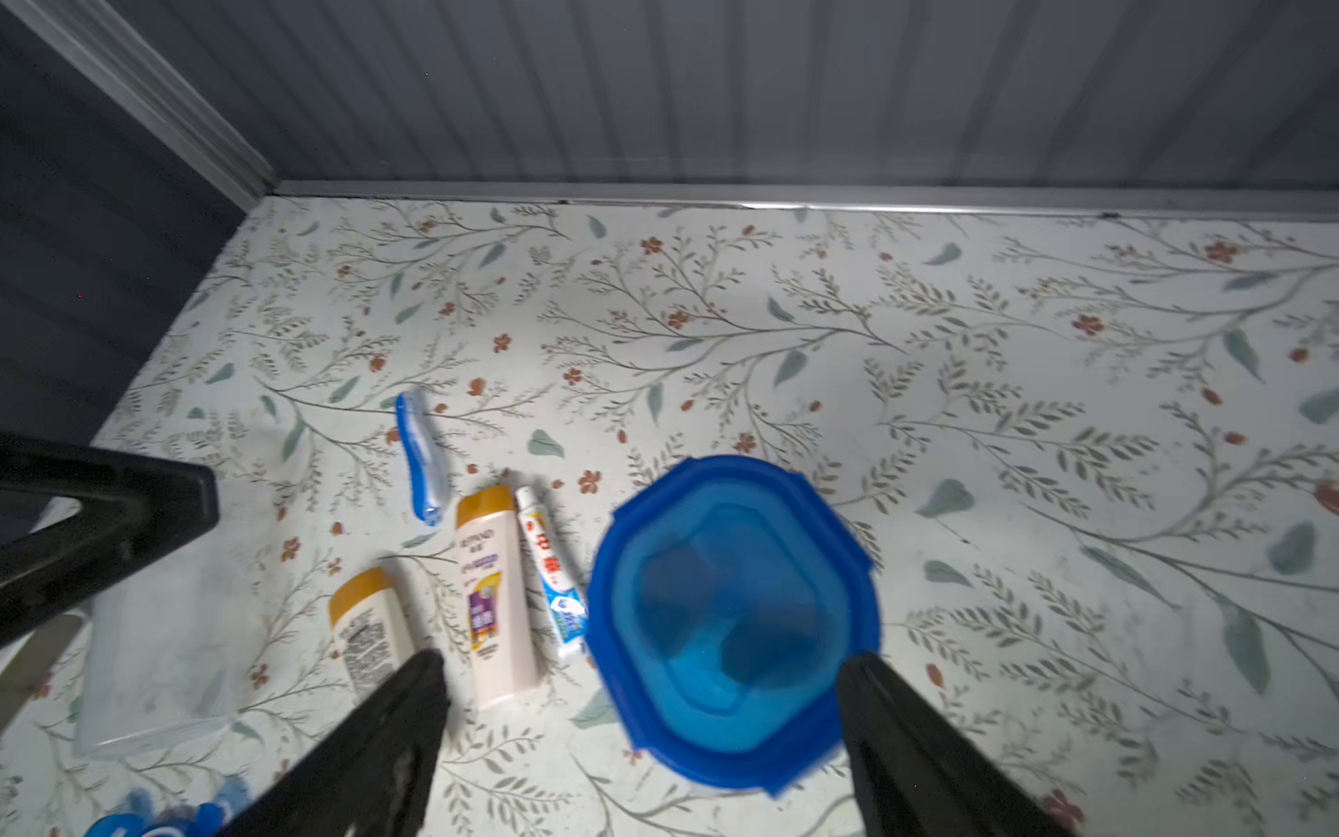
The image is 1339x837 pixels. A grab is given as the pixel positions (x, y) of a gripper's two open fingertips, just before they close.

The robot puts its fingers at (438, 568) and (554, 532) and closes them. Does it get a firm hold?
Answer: No

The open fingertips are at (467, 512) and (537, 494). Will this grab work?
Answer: No

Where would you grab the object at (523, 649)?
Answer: [[462, 630], [551, 596]]

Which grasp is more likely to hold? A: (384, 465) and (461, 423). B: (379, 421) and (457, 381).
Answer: A

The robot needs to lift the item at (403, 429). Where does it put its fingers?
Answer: [[390, 476], [460, 430]]

